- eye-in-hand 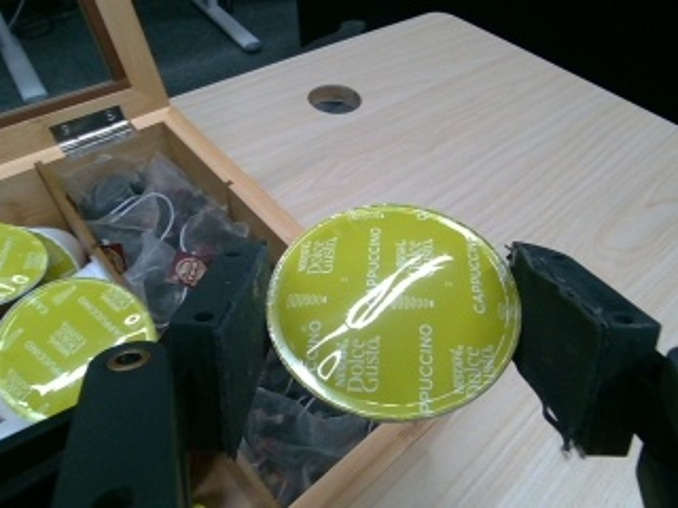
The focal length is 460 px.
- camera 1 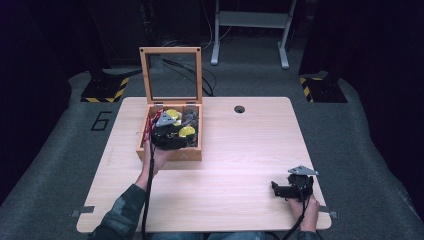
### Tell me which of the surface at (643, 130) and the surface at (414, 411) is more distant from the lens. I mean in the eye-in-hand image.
the surface at (643, 130)

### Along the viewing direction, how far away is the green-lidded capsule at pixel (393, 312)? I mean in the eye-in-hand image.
~3 inches

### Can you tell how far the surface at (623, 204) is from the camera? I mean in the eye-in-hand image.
~14 inches

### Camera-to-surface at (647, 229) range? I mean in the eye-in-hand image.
~13 inches

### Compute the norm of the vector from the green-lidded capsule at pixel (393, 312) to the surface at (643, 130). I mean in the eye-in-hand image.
~18 inches

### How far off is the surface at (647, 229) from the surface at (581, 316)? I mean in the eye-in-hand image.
~13 inches

